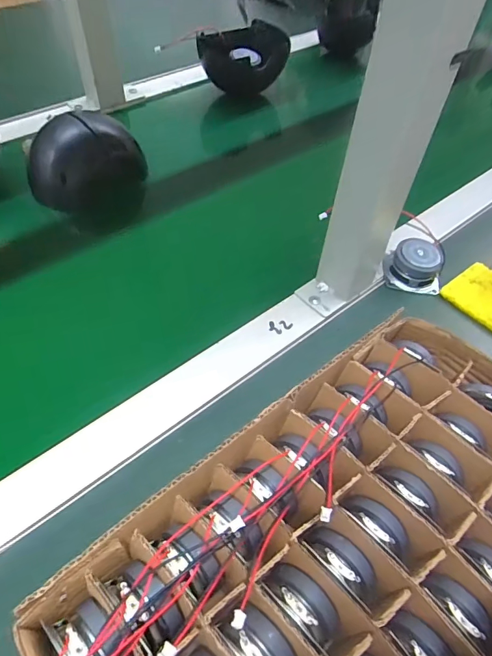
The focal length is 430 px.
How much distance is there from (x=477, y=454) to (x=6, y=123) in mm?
626

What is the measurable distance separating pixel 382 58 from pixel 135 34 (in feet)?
2.627

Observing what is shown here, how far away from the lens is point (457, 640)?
0.638 feet

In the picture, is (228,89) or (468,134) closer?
(228,89)

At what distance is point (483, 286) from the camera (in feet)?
1.343

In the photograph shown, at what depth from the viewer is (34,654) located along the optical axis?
0.182m

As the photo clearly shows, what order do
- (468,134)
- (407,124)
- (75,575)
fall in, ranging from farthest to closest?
(468,134) → (407,124) → (75,575)

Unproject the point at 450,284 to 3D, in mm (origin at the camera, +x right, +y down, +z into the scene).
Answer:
(194, -40, 405)

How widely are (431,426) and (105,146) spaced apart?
414 millimetres

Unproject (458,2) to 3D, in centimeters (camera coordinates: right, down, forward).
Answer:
(11.2, -17.1, 23.6)

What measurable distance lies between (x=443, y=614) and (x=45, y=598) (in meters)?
0.192

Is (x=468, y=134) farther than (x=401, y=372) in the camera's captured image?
Yes

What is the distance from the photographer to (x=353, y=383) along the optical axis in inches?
11.46

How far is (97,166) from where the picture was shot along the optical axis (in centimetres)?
45.5

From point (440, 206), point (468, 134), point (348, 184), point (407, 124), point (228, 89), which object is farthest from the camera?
point (468, 134)

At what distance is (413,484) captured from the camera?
0.249 metres

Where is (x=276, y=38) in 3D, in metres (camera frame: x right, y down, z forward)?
(0.042, -0.400, 0.618)

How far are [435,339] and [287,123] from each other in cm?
50.4

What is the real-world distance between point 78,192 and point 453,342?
0.391 metres

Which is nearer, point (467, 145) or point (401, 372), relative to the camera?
point (401, 372)

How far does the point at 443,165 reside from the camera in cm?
102.6

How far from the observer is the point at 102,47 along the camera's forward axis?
21.88 inches

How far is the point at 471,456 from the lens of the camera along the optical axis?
255 millimetres
